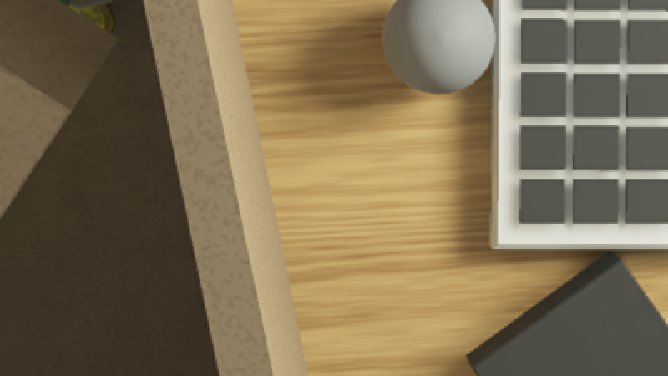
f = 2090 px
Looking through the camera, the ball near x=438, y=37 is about 0.714 m away.
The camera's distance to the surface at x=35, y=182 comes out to 0.754 m.
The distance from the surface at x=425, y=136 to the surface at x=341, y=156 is 0.031 m.
